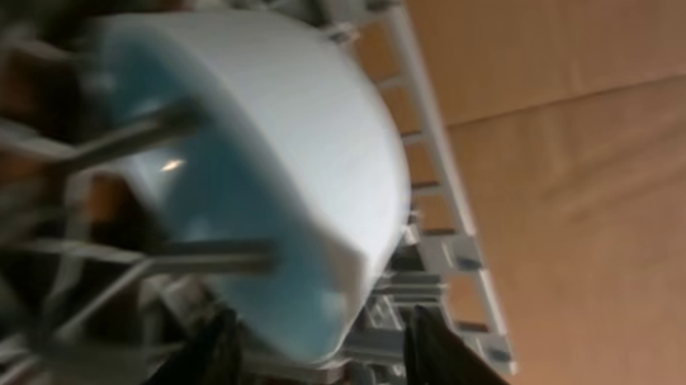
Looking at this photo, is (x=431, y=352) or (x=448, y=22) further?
(x=448, y=22)

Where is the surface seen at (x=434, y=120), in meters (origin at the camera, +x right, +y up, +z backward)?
(0.060, 0.048, -0.279)

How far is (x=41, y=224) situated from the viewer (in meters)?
0.146

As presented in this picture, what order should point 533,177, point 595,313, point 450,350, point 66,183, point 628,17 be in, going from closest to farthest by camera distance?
point 450,350, point 66,183, point 628,17, point 533,177, point 595,313

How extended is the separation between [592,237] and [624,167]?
68 millimetres

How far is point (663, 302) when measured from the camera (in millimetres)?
360

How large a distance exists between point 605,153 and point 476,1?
151 mm

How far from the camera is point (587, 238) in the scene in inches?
14.24

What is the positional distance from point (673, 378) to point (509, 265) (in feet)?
0.564

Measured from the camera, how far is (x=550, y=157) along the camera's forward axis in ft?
1.120

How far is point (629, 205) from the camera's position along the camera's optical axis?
0.334 m

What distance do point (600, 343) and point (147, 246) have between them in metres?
0.421

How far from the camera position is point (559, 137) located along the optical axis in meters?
0.331

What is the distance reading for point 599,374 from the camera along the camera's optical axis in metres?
0.425

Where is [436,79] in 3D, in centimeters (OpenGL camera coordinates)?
(7.7, 9.4, -34.5)

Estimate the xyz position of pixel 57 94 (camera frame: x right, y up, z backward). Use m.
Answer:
(-0.114, 0.039, -0.155)

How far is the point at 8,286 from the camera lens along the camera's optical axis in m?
0.135

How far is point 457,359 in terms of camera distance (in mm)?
71

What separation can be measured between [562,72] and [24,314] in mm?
345

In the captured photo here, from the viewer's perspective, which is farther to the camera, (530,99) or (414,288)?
(530,99)

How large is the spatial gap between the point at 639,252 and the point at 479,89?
18.7 cm

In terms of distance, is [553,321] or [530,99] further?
[553,321]

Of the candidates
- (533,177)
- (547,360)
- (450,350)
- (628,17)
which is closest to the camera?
(450,350)
